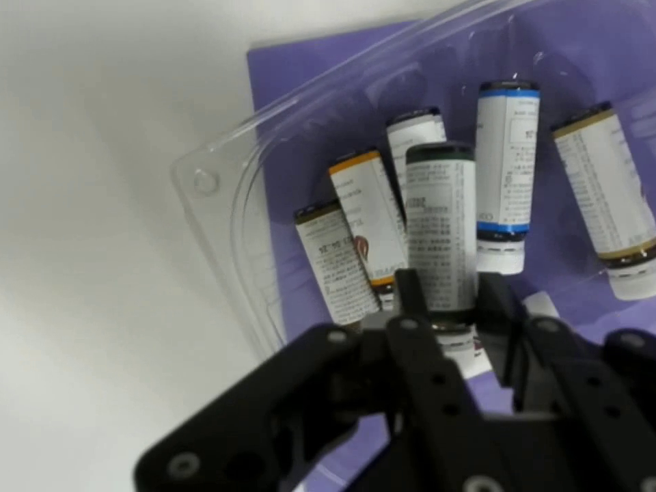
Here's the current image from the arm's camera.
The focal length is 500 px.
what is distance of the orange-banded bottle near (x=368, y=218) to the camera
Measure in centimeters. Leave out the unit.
21.5
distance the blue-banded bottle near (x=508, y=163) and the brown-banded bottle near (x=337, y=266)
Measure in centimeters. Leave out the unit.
8.4
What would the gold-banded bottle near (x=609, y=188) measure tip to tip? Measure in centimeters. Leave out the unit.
7.5
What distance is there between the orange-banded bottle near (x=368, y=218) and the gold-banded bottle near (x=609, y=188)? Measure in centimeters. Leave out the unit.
9.6
